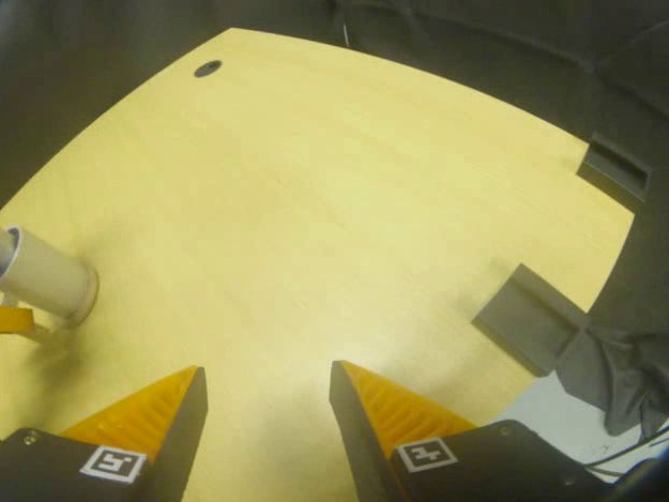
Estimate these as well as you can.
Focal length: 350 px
Which one is closer to the lens, the surface at (94, 273) or the surface at (323, 27), in this image? -> the surface at (94, 273)
Which one is closer to the lens, the light wooden bench @ (312, 194) or the surface at (123, 409), in this image? -> the surface at (123, 409)
Which one is closer to the lens, the surface at (383, 151) or the surface at (96, 437), in this image? -> the surface at (96, 437)
What's the distance to the surface at (460, 37) from the camera position? Give it in inches. -> approx. 16.1 inches
Distance, the light wooden bench @ (312, 194) to the surface at (94, 273)? Give it in inches. -> approx. 9.1 inches
Has the surface at (504, 80) got more than 8 inches of space between it and the camera? -> yes
